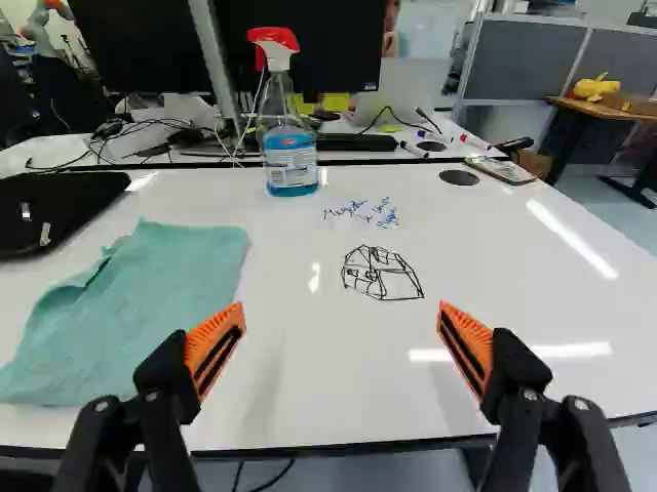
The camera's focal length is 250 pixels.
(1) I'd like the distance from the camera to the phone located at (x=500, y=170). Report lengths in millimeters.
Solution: 595
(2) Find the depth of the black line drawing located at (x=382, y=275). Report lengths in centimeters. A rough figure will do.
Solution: 34
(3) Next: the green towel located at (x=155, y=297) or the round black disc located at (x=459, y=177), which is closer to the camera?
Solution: green towel
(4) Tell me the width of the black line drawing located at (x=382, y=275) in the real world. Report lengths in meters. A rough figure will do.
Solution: 0.11
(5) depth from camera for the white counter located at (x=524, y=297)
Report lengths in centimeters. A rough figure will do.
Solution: 31
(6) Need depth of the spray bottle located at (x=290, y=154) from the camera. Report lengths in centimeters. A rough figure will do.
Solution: 46
